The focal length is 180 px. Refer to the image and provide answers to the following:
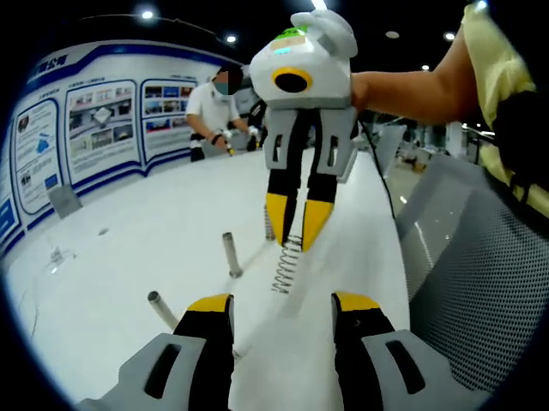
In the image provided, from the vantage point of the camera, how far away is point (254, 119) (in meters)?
2.105

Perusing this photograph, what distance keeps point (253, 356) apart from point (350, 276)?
0.143m

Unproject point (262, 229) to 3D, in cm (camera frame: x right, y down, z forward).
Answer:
(-3.0, 3.3, 31.0)

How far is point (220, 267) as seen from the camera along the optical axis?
0.726 feet

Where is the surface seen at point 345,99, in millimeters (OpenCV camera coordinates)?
(51, -85, 115)

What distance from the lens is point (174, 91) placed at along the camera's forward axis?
175.0 cm

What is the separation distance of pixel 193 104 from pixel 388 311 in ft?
4.727

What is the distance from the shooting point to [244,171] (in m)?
0.739

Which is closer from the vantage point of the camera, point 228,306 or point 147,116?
point 228,306

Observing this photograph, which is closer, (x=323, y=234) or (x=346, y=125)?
(x=346, y=125)

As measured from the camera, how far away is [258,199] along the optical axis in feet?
1.429

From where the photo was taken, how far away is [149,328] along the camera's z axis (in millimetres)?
123

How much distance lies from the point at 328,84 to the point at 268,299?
20.2 cm

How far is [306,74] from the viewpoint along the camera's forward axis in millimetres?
93

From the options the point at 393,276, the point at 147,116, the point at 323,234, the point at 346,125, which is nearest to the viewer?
the point at 346,125

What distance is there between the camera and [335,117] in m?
0.133

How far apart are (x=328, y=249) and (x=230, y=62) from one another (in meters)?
3.671
